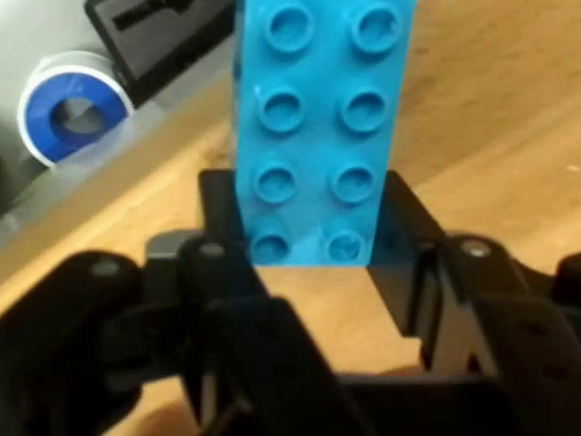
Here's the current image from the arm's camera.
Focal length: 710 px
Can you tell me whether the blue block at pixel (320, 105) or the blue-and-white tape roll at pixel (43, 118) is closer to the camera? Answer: Pretty sure it's the blue block.
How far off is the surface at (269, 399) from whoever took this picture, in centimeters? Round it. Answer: About 8 cm from the camera.
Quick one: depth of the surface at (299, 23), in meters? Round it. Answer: I'd estimate 0.14 m.
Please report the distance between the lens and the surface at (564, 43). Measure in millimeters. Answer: Looks like 178 mm.
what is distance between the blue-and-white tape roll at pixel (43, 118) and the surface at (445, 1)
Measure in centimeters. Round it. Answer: Best guess: 19 cm.
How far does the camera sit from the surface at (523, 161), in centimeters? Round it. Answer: I'd estimate 19 cm.
